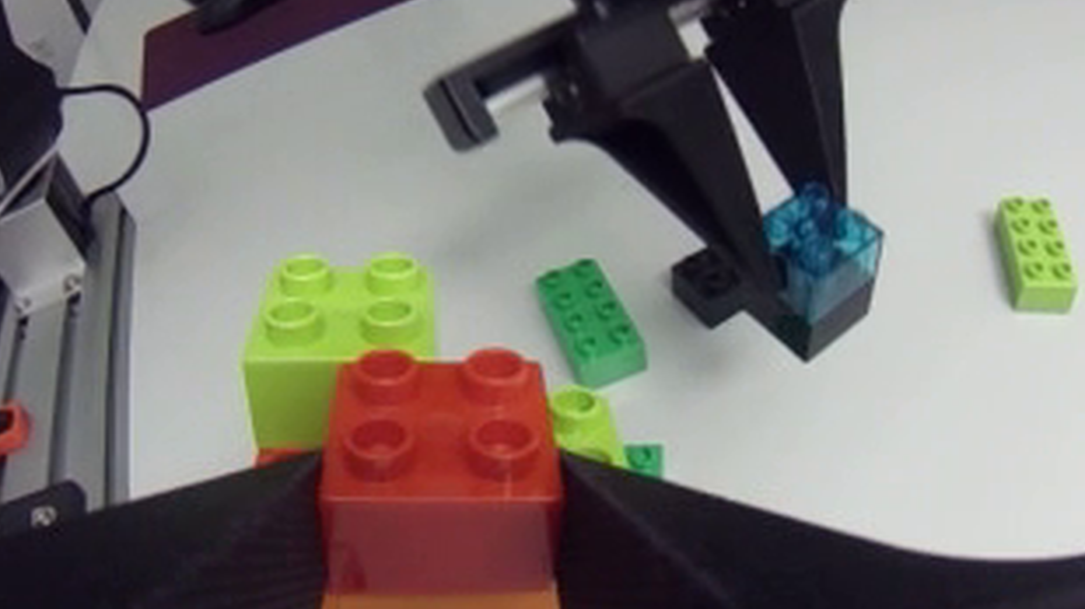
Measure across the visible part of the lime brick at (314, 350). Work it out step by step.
True size ≈ 3.2 cm
Opposite edges: (242, 354), (434, 346)
Size in pixels = √((434 − 242)² + (354 − 346)²) = 192 px
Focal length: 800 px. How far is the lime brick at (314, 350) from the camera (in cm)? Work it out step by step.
Depth = focal length × true size ÷ size in pixels = 800 × 3.2 ÷ 192 = 13.3 cm
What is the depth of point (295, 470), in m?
0.091
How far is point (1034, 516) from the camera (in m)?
0.242
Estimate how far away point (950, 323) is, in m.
0.322
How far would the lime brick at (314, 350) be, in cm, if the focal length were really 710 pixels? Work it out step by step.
Depth = focal length × true size ÷ size in pixels = 710 × 3.2 ÷ 192 = 11.8 cm
